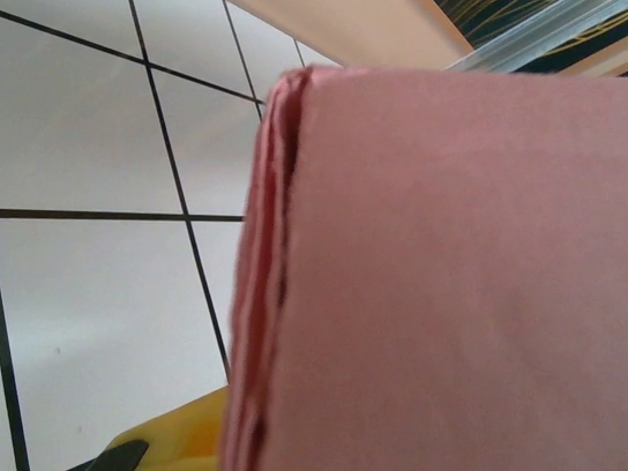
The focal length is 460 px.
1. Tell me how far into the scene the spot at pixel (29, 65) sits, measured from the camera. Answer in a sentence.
From the viewpoint of this photo, the spot at pixel (29, 65) is 202 millimeters away.
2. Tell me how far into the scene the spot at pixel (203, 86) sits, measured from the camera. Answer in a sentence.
From the viewpoint of this photo, the spot at pixel (203, 86) is 304 millimeters away.
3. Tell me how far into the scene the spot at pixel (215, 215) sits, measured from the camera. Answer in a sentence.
From the viewpoint of this photo, the spot at pixel (215, 215) is 267 millimeters away.
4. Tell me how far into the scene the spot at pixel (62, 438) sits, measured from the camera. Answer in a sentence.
From the viewpoint of this photo, the spot at pixel (62, 438) is 160 millimeters away.
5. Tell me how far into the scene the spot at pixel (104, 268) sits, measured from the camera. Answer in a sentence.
From the viewpoint of this photo, the spot at pixel (104, 268) is 197 millimeters away.
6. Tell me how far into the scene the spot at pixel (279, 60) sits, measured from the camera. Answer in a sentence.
From the viewpoint of this photo, the spot at pixel (279, 60) is 408 millimeters away.
